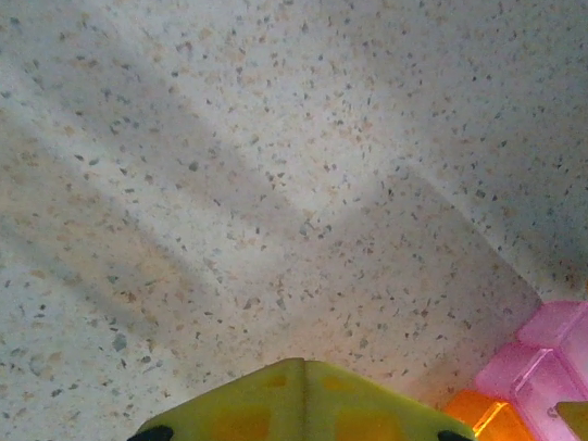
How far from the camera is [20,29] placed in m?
0.14

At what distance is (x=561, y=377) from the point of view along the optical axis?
0.513 ft

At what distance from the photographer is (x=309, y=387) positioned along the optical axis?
7.3 cm

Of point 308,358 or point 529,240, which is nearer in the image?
point 308,358

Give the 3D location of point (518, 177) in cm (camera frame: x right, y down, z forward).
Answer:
(10.2, -2.0, 19.1)

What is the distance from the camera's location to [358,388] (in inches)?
2.81

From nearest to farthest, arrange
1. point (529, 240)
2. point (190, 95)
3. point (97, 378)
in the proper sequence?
point (97, 378), point (190, 95), point (529, 240)

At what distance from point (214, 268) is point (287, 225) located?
31 millimetres

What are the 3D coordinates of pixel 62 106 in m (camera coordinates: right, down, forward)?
(-0.075, -0.037, 0.138)

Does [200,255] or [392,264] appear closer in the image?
[200,255]

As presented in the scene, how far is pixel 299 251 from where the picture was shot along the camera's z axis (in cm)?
15.6

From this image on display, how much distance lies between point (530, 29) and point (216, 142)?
0.544 ft

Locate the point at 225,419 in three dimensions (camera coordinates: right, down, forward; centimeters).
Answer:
(-1.1, 3.1, 6.6)

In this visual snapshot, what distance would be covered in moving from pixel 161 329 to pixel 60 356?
3.0cm

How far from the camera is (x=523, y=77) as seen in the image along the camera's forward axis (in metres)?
0.20

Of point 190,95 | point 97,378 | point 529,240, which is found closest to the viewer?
point 97,378

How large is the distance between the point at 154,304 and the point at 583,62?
23.3 cm

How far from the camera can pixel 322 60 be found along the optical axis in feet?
0.55

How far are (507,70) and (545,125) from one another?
0.106 ft

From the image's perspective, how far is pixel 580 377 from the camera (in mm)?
159

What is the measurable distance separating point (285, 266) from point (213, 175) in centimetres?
4.1

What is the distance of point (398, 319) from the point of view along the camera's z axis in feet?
0.54
